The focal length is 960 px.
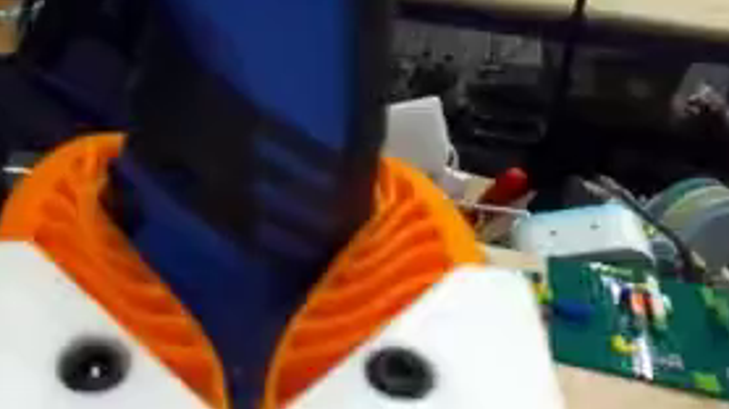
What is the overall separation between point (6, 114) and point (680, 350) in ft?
2.305

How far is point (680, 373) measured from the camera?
0.803m

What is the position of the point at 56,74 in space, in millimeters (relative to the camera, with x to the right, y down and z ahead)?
(-355, -149, 1065)

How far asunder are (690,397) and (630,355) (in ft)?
0.176

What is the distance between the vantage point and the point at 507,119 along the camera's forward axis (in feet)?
8.946

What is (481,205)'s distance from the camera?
1.130 meters

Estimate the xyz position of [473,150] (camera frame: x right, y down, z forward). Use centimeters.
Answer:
(29.1, -15.1, 271.2)

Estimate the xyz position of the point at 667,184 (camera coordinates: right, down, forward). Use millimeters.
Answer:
(696, -53, 2387)

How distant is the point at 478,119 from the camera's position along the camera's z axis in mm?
2763

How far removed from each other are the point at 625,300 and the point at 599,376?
121mm

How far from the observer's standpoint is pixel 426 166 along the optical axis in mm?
1182

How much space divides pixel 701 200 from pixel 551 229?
9.40 inches

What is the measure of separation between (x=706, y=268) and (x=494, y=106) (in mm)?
1762

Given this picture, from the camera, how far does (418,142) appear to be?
1.178 meters

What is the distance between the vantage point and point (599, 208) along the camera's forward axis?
41.90 inches

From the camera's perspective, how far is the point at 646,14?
85.79 inches

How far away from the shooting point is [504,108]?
2749 millimetres
